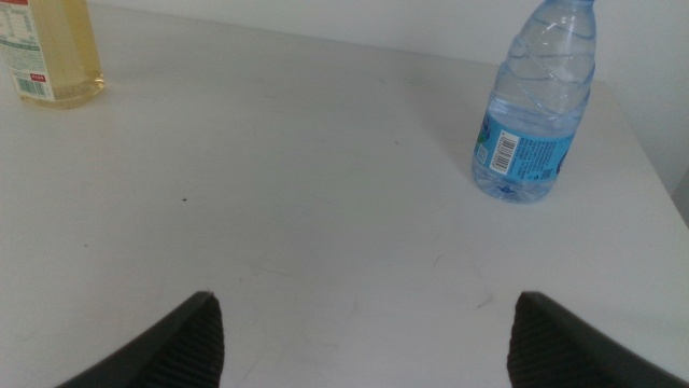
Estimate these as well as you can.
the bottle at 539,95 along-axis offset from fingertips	23 cm.
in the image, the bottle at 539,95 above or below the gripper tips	Above.
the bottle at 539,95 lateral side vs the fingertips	Right.
